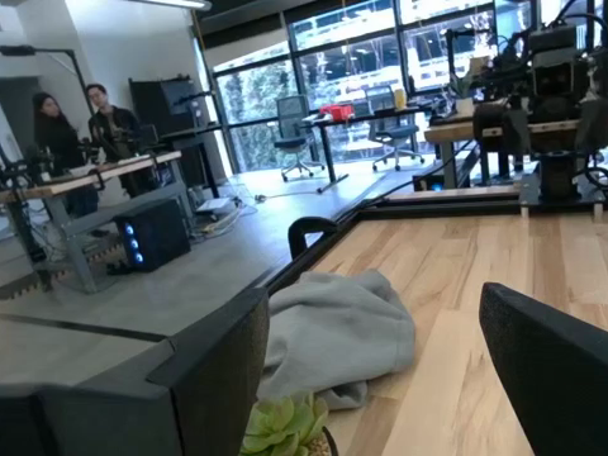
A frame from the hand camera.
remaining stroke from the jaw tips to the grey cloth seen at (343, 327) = 23.6 centimeters.
